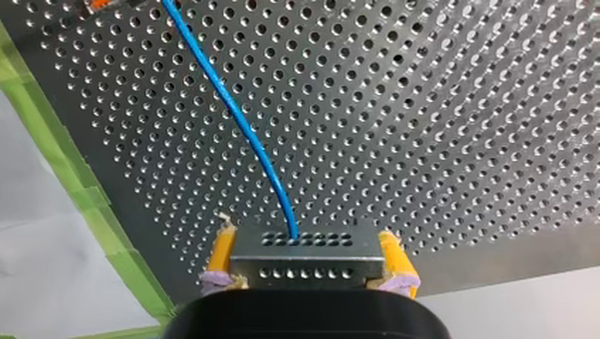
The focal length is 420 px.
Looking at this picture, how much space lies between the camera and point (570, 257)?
17.63 inches

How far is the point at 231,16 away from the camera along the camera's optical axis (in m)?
0.35

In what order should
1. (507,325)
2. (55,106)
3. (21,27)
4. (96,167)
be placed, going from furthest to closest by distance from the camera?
(507,325), (96,167), (55,106), (21,27)

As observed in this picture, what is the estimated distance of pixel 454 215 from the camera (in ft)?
1.42

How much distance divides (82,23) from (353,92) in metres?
0.24

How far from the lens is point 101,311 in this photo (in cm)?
57.4

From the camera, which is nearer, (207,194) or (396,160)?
(396,160)

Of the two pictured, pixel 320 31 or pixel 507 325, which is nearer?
pixel 320 31

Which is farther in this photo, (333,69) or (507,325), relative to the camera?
(507,325)

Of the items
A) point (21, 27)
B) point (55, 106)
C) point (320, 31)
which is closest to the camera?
point (320, 31)

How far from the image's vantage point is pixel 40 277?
0.56m

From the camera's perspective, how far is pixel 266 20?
1.153ft

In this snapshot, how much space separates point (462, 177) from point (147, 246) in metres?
0.35

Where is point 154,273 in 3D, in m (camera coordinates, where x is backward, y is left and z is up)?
(-0.521, 0.179, -0.112)

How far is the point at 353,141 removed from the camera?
403 mm

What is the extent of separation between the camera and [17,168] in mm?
464

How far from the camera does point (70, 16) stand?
1.199 feet

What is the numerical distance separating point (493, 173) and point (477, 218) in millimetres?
55

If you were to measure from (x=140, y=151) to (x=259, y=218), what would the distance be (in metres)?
0.14

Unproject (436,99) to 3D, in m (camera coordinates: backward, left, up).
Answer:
(-0.372, -0.117, 0.071)

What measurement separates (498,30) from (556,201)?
18.2cm

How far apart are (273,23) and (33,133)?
0.898 feet

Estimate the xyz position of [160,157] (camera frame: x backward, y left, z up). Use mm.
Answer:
(-431, 143, 24)
